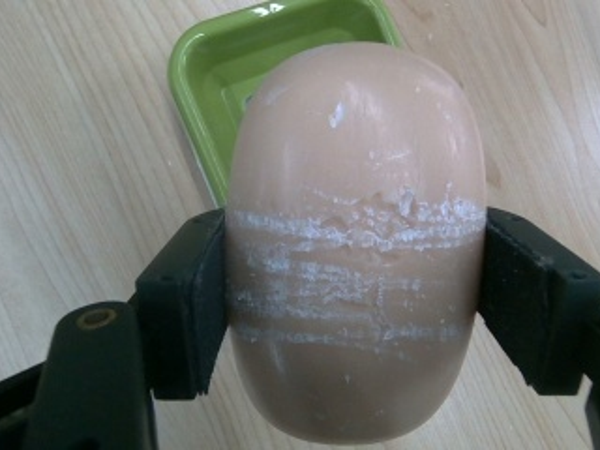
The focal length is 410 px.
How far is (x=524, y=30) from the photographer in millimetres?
209

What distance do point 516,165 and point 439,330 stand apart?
0.541ft

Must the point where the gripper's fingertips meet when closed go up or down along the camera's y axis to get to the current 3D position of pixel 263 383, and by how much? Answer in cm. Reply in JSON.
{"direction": "down", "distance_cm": 2.5}

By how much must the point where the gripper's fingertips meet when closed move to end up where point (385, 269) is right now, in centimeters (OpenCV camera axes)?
(-0.2, 0.1, -4.0)

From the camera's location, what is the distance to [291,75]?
74 millimetres

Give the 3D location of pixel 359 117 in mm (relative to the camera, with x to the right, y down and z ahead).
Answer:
(10, -19, 69)

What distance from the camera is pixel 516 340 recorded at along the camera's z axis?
75 millimetres

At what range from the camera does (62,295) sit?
185 mm

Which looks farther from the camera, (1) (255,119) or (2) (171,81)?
(2) (171,81)

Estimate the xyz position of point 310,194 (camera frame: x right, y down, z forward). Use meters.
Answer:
(0.002, -0.005, 0.070)

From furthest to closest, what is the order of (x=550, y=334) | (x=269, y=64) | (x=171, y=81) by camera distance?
(x=269, y=64) → (x=171, y=81) → (x=550, y=334)

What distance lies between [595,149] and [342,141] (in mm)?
211

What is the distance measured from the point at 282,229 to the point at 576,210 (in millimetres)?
205

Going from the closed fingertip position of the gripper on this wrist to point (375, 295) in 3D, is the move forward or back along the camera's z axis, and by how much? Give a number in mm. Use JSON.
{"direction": "back", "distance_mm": 38}

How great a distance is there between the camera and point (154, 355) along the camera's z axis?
0.227 feet

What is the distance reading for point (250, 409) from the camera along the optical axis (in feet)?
0.63

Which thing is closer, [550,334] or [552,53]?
[550,334]

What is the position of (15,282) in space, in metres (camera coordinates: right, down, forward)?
(-0.121, 0.025, 0.183)

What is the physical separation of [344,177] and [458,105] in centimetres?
2.7

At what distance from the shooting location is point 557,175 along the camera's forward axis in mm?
208

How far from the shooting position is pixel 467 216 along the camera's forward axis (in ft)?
0.24

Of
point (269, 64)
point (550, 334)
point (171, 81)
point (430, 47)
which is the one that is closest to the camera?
point (550, 334)

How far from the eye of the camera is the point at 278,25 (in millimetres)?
168

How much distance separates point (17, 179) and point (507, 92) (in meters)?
0.24

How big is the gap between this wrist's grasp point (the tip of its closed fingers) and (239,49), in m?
0.11

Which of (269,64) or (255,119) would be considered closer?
(255,119)

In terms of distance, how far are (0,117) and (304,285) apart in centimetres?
18.0
